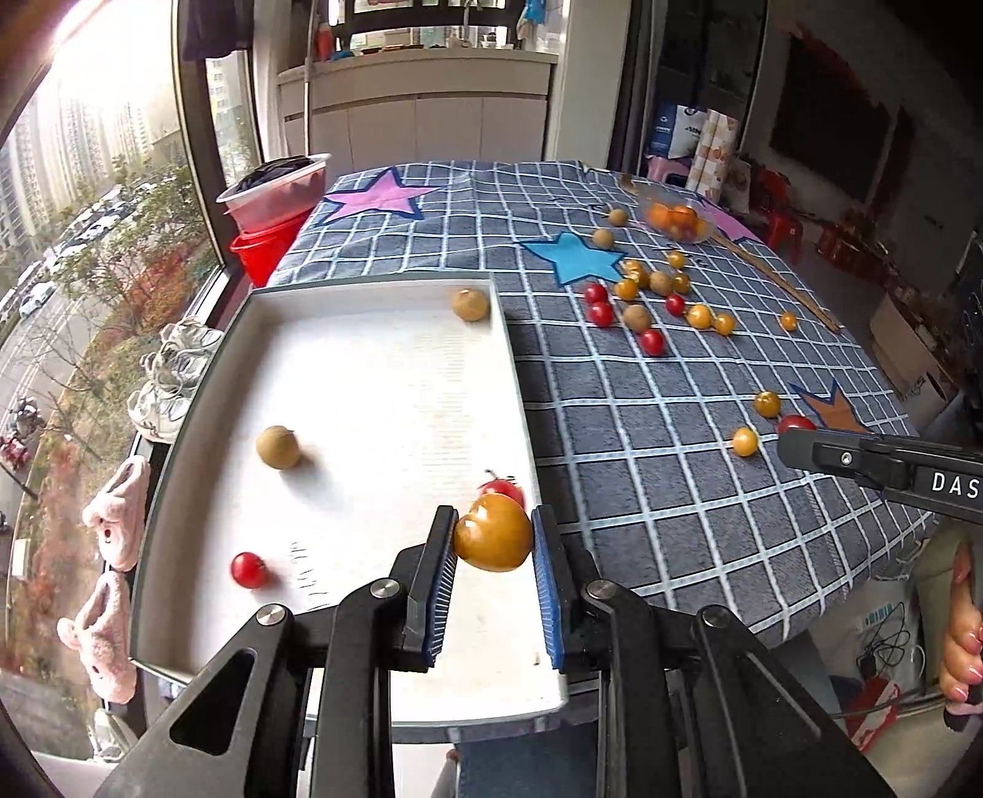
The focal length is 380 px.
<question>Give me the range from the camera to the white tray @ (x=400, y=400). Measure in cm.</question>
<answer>23.8 cm.</answer>
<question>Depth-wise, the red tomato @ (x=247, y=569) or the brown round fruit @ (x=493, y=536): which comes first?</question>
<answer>The brown round fruit.</answer>
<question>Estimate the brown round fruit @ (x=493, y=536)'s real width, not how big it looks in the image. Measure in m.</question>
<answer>0.022 m.</answer>
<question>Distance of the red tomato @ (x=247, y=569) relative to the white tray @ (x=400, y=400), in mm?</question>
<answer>140 mm.</answer>
